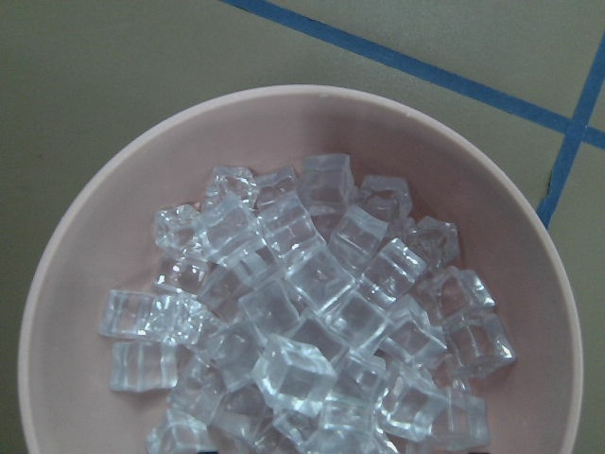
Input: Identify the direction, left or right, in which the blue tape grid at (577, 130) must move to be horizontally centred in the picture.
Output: Left
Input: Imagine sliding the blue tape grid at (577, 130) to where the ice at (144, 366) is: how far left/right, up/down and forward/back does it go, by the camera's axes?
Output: Left by 23.7 centimetres, then down by 12.2 centimetres, then back by 5.6 centimetres
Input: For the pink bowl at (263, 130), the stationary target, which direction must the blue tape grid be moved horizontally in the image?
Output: Left
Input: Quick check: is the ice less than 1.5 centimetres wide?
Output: No
